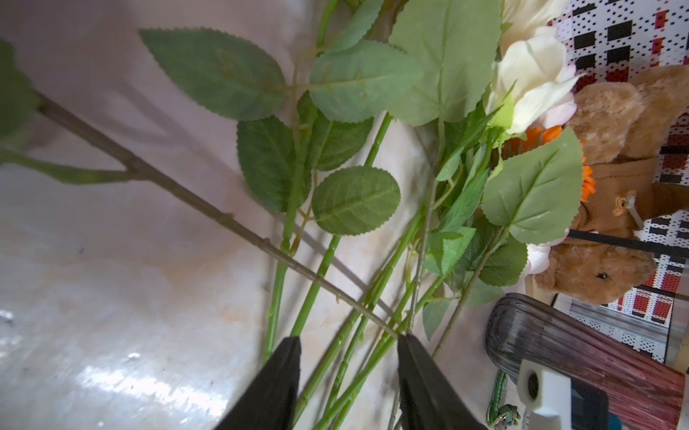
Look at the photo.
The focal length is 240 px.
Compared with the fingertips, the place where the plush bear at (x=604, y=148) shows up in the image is higher.
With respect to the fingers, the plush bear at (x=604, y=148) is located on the right.
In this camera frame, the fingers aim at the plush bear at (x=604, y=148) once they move up.
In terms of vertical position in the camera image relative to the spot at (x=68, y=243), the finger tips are further down.
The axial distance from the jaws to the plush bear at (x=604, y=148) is 23.8 cm.
